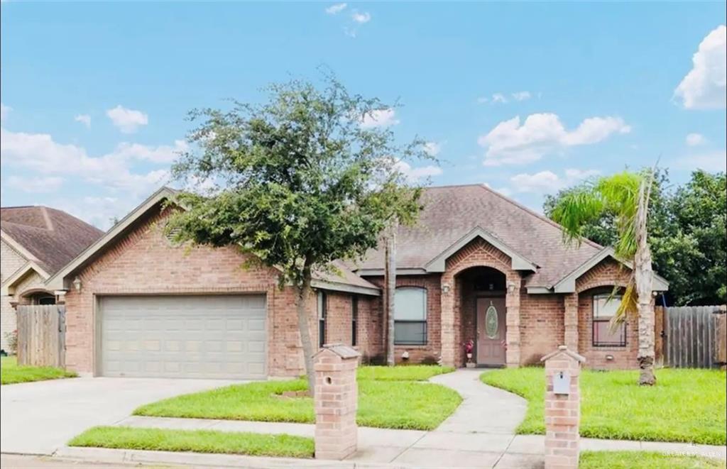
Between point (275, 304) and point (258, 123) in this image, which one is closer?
point (258, 123)

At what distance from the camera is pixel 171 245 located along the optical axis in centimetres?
1792

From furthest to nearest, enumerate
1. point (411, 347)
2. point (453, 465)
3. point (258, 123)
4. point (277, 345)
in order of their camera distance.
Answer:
point (411, 347) > point (277, 345) > point (258, 123) > point (453, 465)

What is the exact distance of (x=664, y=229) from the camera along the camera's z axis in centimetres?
2691

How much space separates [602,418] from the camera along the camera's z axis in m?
11.0

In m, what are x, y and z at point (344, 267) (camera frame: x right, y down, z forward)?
(-0.53, 0.91, 21.91)

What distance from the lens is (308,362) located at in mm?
14203

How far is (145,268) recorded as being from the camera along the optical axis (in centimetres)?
1855

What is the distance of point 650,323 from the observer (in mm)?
16188

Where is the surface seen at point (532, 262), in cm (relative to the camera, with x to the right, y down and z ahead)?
(453, 76, 2103)

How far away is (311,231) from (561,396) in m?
6.13

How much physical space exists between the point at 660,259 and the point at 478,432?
675 inches

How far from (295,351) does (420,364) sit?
600cm

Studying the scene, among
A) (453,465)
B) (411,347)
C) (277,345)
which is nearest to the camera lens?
(453,465)

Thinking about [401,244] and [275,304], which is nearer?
[275,304]

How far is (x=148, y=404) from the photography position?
1294 centimetres

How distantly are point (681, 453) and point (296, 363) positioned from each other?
31.4ft

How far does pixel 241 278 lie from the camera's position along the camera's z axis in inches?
700

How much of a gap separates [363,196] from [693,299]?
1704cm

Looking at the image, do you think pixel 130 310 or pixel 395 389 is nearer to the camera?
pixel 395 389

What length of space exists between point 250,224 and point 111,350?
746 cm

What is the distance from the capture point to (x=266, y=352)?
57.3 feet

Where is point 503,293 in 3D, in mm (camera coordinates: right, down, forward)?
(3985, 1675, 22234)
